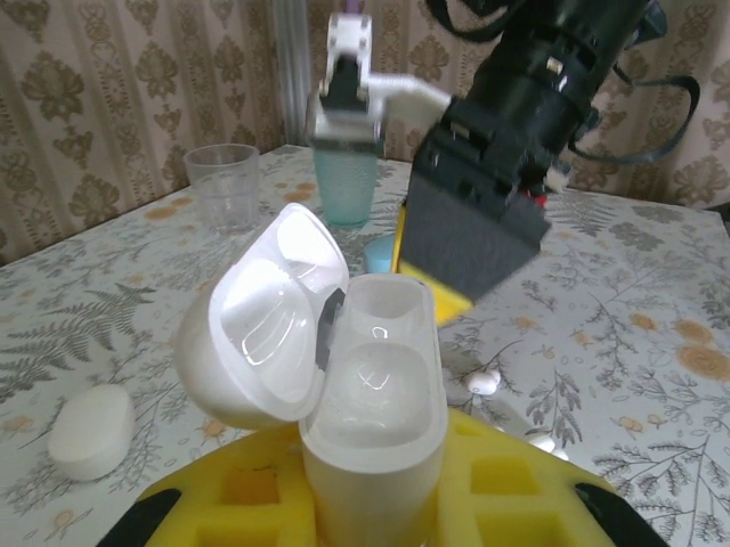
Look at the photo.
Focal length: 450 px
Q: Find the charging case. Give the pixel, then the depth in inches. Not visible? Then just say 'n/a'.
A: (376, 388), 2.7 inches
